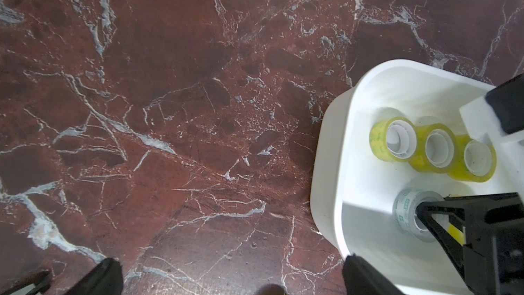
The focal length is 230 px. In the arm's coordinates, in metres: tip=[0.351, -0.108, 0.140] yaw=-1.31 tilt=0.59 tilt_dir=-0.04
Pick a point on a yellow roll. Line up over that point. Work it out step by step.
Yellow roll: at (474, 167)
Going straight down, the gripper lands at: (206, 205)
Error right in the image ≈ 0.278 m
Error up in the image ≈ 0.031 m
Image right, in the arm's axes = (cos(yaw), sin(yaw)) = (cos(-1.31), sin(-1.31)) = (0.258, -0.966)
Image up, in the arm's axes = (-sin(yaw), cos(yaw)) = (0.966, 0.258)
Move = error right × image right + error up × image up = 0.278 × (0.258, -0.966) + 0.031 × (0.966, 0.258) = (0.102, -0.261) m
Goal = tip + move = (0.351, -0.108) + (0.102, -0.261) = (0.453, -0.369) m
Distance to move = √(0.102² + (-0.261)²) = 0.280 m
Lined up to begin with (within 0.02 m)? 0.280 ≥ 0.02, so no
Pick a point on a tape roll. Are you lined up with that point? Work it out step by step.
Tape roll: at (393, 141)
Going straight down, the gripper lands at: (206, 205)
Error right in the image ≈ 0.195 m
Error up in the image ≈ 0.058 m
Image right, in the arm's axes = (cos(yaw), sin(yaw)) = (cos(-1.31), sin(-1.31)) = (0.258, -0.966)
Image up, in the arm's axes = (-sin(yaw), cos(yaw)) = (0.966, 0.258)
Move = error right × image right + error up × image up = 0.195 × (0.258, -0.966) + 0.058 × (0.966, 0.258) = (0.106, -0.173) m
Goal = tip + move = (0.351, -0.108) + (0.106, -0.173) = (0.457, -0.281) m
Distance to move = √(0.106² + (-0.173)²) = 0.203 m
Lined up (within 0.02 m)? 0.203 ≥ 0.02, so no
